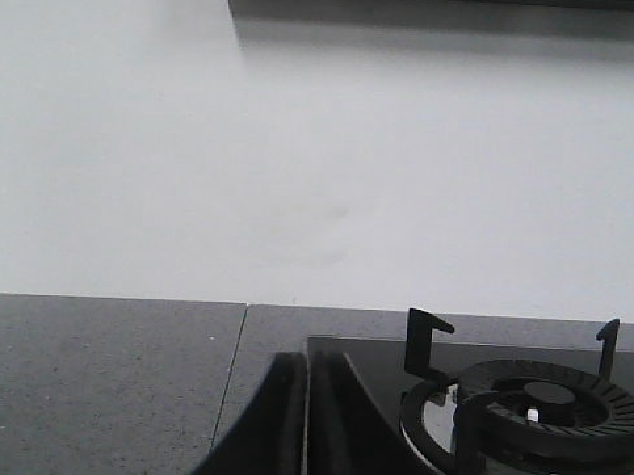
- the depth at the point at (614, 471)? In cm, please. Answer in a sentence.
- I'd say 32.3 centimeters.
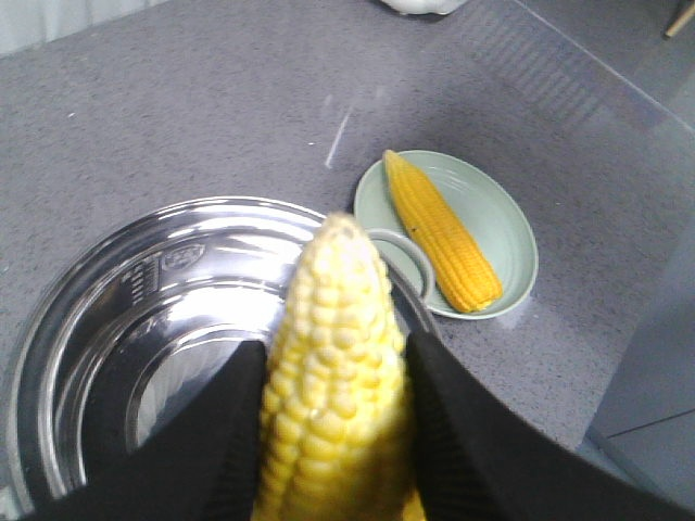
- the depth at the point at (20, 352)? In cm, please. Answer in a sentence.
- I'd say 26.9 centimeters.
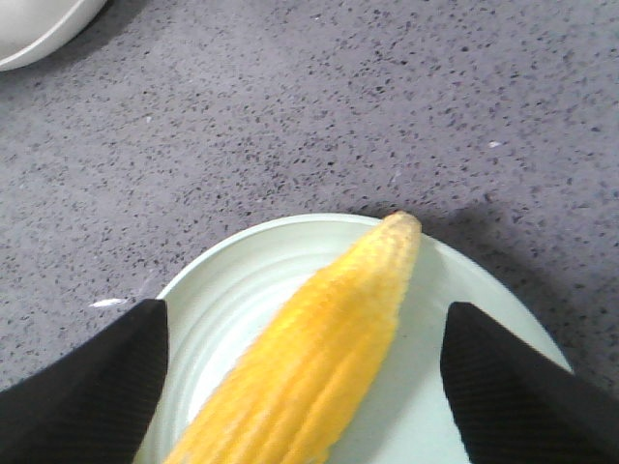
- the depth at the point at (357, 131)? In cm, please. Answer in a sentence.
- I'd say 21.7 centimeters.
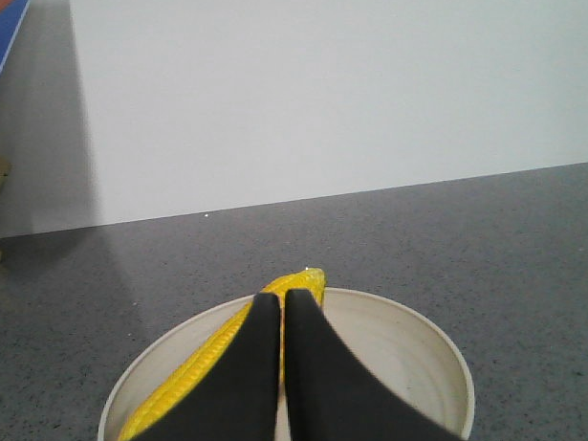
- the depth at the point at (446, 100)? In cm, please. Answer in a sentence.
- I'd say 61.7 centimeters.
